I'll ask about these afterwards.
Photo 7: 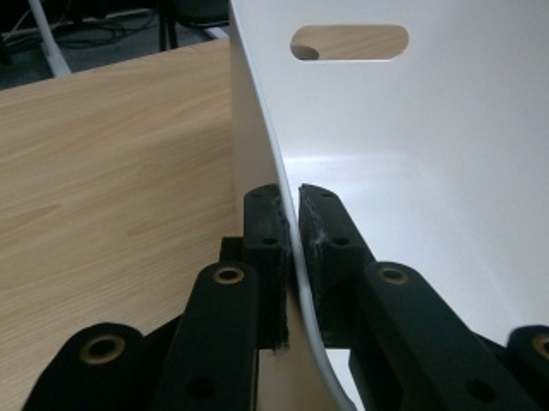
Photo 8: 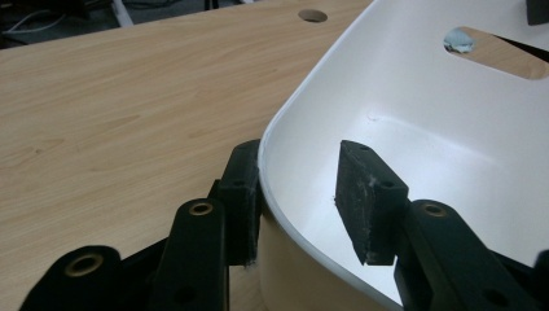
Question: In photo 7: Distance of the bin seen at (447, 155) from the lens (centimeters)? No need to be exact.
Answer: Somewhere near 30 centimetres.

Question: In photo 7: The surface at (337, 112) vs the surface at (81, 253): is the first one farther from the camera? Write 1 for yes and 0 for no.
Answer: 1

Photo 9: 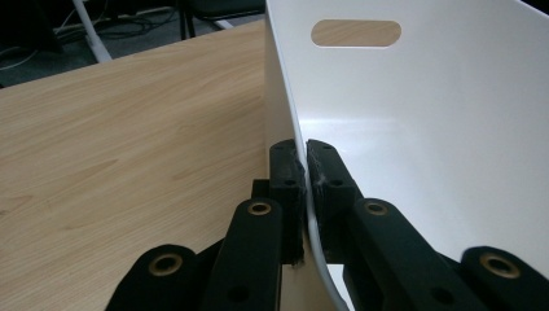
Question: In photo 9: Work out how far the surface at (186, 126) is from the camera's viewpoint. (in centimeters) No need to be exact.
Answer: 31 centimetres from the camera.

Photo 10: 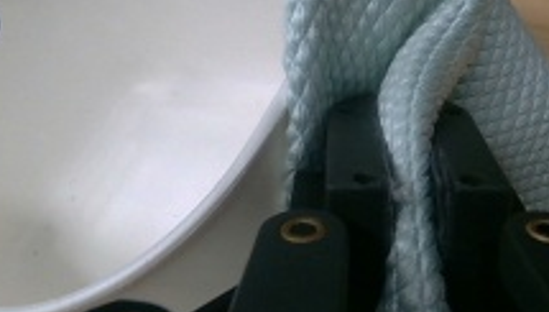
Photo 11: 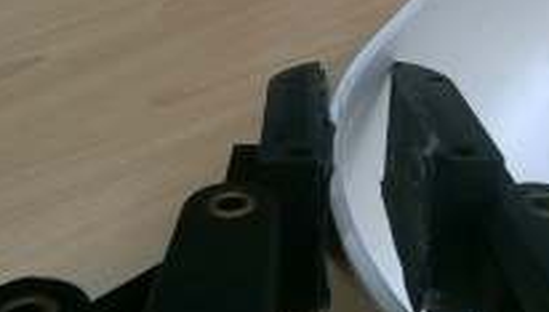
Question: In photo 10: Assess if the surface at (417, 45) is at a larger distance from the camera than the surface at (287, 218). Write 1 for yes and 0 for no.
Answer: 1

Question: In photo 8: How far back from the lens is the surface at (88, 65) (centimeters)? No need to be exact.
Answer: That's 35 centimetres.

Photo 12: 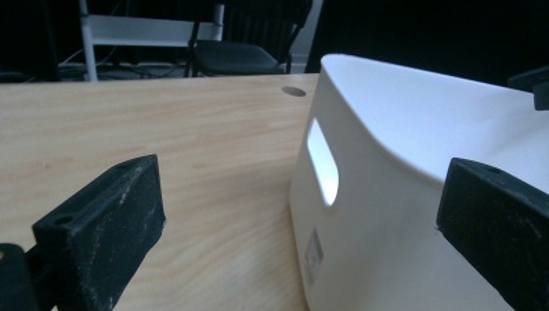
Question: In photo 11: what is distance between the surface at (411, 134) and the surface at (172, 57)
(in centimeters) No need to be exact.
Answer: 22 centimetres or so.

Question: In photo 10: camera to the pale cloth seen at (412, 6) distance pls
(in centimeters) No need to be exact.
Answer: Depth: 10 centimetres.

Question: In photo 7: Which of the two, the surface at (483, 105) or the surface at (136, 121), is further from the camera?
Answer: The more distant is the surface at (136, 121).

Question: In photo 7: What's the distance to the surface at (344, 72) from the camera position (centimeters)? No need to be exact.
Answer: 28 centimetres.

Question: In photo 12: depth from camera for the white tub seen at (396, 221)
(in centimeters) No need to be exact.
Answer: Close to 12 centimetres.

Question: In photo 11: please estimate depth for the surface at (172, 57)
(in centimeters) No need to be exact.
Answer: Maybe 29 centimetres.

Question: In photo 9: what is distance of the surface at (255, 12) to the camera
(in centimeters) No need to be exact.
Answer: 105 centimetres or so.

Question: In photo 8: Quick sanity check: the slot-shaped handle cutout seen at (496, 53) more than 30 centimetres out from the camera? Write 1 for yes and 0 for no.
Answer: 1

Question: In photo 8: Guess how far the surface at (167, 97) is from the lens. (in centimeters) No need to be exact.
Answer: Its depth is about 32 centimetres.

